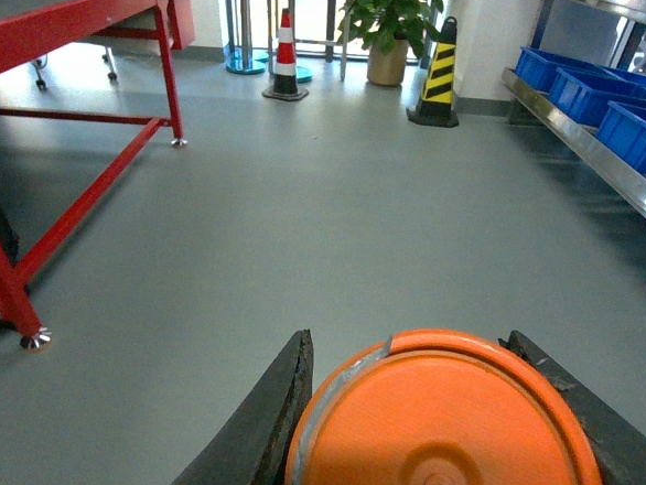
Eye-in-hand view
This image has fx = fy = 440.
line length the shelf at (x=643, y=195) to the orange cap at (x=444, y=431): 193.9 centimetres
the orange cap at (x=444, y=431) camera distance: 6.2 centimetres
the shelf at (x=643, y=195) camera distance: 159.1 centimetres
range to pixel (x=228, y=448): 6.2 centimetres
pixel (x=428, y=437) / pixel (x=155, y=11) distance: 243.4 centimetres
